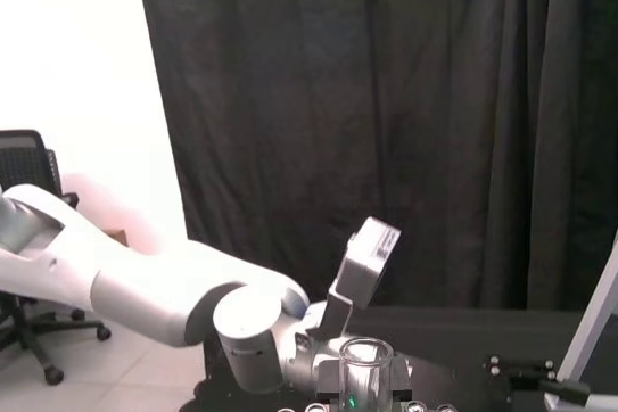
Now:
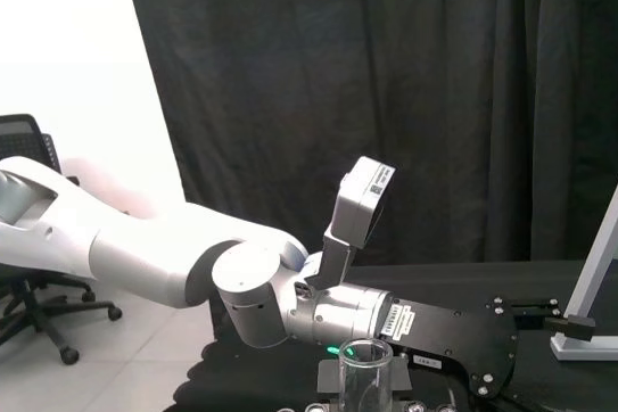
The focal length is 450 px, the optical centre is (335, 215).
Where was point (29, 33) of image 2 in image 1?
[42, 51]
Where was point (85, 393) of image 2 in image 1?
out of view
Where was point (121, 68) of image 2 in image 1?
[129, 90]
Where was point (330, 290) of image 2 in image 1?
[330, 341]
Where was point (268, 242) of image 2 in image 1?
[269, 287]
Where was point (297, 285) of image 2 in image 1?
[298, 335]
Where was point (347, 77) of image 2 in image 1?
[352, 115]
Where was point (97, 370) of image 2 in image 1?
[81, 392]
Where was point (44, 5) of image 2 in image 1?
[60, 25]
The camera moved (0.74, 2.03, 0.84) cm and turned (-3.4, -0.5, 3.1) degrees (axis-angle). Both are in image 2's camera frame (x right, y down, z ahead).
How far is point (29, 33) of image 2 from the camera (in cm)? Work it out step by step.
Same point in image 1: (42, 51)
Lens distortion: small
Corrected for the turn = (42, 51) rotated by (3.4, 0.5, -3.1) degrees = (32, 38)
Parallax in y = 38 - 33 = 5 px, too small to triangulate
Estimated depth ≈ 207.9 cm
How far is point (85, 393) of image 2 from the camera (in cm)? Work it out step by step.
Same point in image 1: out of view, so can't triangulate
Estimated depth ≈ 159.1 cm
